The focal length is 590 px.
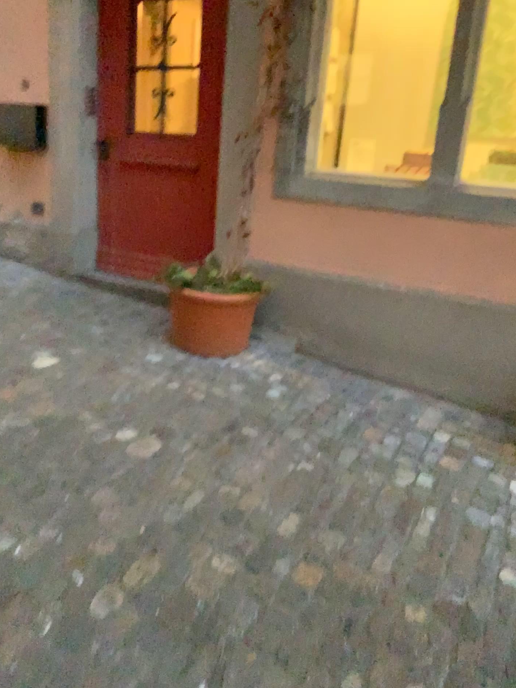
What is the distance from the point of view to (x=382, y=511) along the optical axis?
204 centimetres

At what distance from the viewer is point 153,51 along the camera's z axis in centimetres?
461

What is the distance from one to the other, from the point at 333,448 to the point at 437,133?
161cm

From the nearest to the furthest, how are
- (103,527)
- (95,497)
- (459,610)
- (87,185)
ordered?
(459,610)
(103,527)
(95,497)
(87,185)

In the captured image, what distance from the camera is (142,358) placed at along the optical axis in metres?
3.00

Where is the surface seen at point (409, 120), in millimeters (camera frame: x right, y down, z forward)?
(937, -1379, 3587)

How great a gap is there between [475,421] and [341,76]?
2340mm

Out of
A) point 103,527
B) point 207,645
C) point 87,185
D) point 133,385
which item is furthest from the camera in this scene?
point 87,185

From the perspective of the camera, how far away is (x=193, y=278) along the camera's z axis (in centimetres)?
326

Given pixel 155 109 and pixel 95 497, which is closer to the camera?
pixel 95 497

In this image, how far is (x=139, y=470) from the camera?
6.78ft

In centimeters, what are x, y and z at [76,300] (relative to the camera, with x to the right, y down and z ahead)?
(-116, -28, 373)

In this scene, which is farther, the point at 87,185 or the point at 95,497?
the point at 87,185

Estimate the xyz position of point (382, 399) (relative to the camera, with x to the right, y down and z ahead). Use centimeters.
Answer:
(62, 28, 293)

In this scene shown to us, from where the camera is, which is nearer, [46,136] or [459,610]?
[459,610]

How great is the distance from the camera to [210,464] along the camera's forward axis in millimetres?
2162

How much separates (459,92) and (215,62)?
1.43m

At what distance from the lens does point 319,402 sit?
2802 mm

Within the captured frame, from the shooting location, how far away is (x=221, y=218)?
3388 millimetres

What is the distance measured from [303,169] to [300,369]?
1084 mm

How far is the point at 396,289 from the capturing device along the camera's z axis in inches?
117

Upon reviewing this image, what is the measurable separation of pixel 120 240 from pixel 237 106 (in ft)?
4.43

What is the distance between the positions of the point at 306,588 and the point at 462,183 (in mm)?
2129
